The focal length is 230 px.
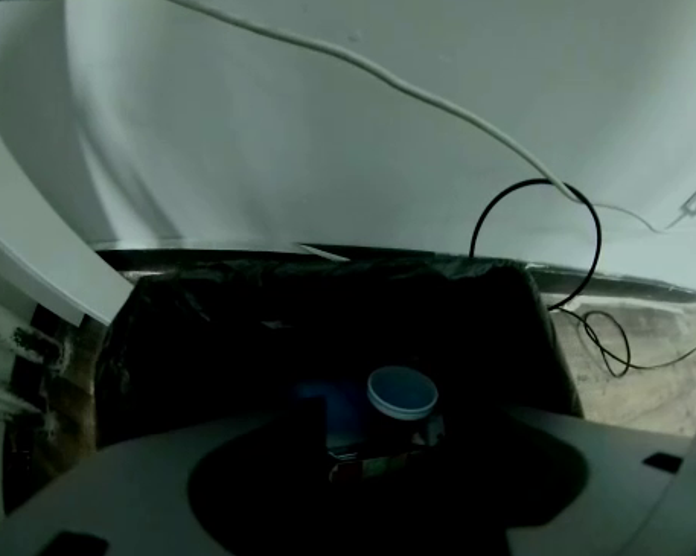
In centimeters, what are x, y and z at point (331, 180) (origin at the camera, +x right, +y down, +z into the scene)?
(-2.4, -12.3, 28.5)

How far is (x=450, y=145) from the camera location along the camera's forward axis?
0.715 feet

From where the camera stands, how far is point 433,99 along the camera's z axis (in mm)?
133

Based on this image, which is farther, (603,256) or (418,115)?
(603,256)

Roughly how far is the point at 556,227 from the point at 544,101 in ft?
0.716

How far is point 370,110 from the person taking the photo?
203 mm

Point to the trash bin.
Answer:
(210,341)

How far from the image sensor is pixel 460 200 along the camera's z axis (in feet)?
0.913

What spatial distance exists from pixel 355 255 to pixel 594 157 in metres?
0.384

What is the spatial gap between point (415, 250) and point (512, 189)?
188 millimetres

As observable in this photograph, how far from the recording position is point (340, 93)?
19.3 cm

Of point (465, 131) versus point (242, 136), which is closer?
point (465, 131)

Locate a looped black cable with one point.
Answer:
(535,241)

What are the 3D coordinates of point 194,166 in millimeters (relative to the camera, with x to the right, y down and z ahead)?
(-209, -147, 278)

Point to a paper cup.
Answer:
(399, 399)

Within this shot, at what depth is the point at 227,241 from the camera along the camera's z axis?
41.2 cm

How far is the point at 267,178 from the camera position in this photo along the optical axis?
0.291 meters

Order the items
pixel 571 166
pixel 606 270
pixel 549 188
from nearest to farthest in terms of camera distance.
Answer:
pixel 571 166 < pixel 549 188 < pixel 606 270

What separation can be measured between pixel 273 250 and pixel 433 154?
0.310 metres

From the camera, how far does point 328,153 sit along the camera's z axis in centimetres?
25.2
